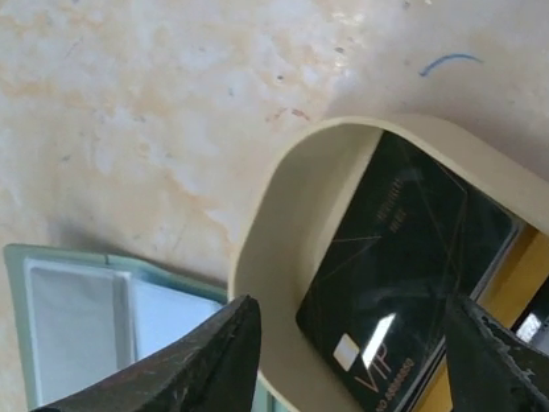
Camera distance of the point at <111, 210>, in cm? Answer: 30.0 cm
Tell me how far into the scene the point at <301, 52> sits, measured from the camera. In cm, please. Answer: 21.2 cm
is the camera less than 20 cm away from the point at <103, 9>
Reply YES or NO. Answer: NO
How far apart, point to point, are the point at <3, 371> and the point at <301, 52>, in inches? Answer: 12.5 in
